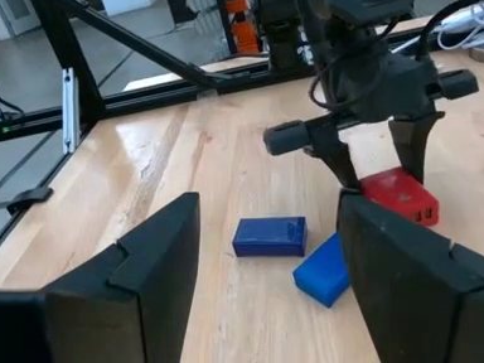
How far should the end effector advance along its axis to be level with the red block located at (400, 193) (cm)? Digits only.
=> 20.7
how much to nudge the hand left or right for the red block located at (400, 193)
Measure in cm.
=> right: 13.3
